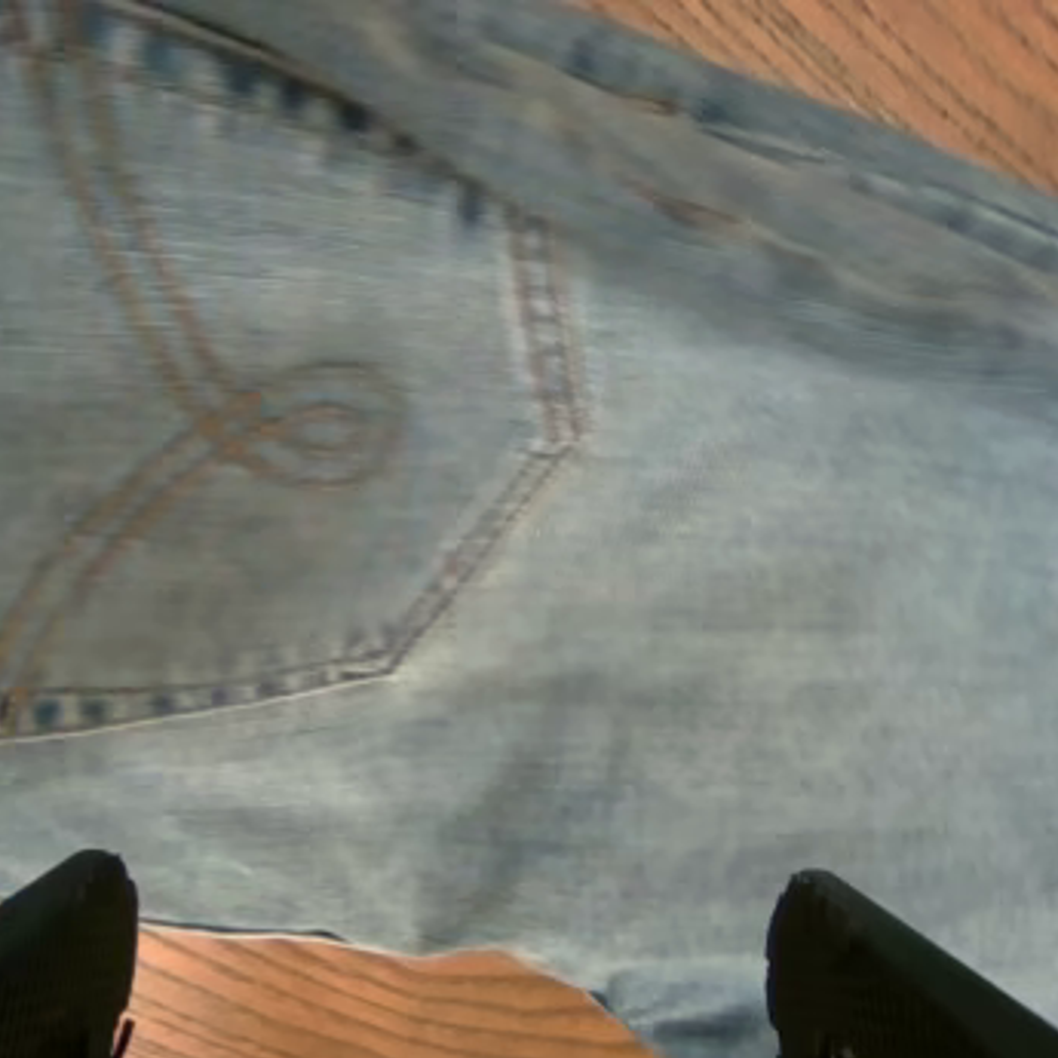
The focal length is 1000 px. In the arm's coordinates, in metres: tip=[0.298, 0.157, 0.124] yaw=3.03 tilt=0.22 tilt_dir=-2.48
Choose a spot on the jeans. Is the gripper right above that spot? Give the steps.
Jeans: pixel (345, 455)
Going straight down, the gripper lands at: (360, 527)
Gap right in the picture ≈ -0.003 m
Gap up in the picture ≈ 0.016 m
Picture right, in the arm's axes = (cos(yaw), sin(yaw)) = (cos(3.03), sin(3.03)) = (-0.994, 0.111)
Picture up, in the arm's axes = (-sin(yaw), cos(yaw)) = (-0.111, -0.994)
Move = gap right × picture right + gap up × picture up = -0.003 × (-0.994, 0.111) + 0.016 × (-0.111, -0.994) = (0.001, -0.016) m
New position = tip + move = (0.298, 0.157) + (0.001, -0.016) = (0.299, 0.141) m
Length of the move = √(0.001² + (-0.016)²) = 0.016 m
Lined up (within 0.02 m)? 0.016 < 0.02, so yes
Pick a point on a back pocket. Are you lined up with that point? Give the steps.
Back pocket: pixel (161, 403)
Going straight down, the gripper lands at: (360, 527)
Gap right in the picture ≈ -0.041 m
Gap up in the picture ≈ 0.028 m
Picture right, in the arm's axes = (cos(yaw), sin(yaw)) = (cos(3.03), sin(3.03)) = (-0.994, 0.111)
Picture up, in the arm's axes = (-sin(yaw), cos(yaw)) = (-0.111, -0.994)
Move = gap right × picture right + gap up × picture up = -0.041 × (-0.994, 0.111) + 0.028 × (-0.111, -0.994) = (0.038, -0.032) m
New position = tip + move = (0.298, 0.157) + (0.038, -0.032) = (0.336, 0.125) m
Length of the move = √(0.038² + (-0.032)²) = 0.050 m
Lined up (within 0.02 m)? 0.050 ≥ 0.02, so no
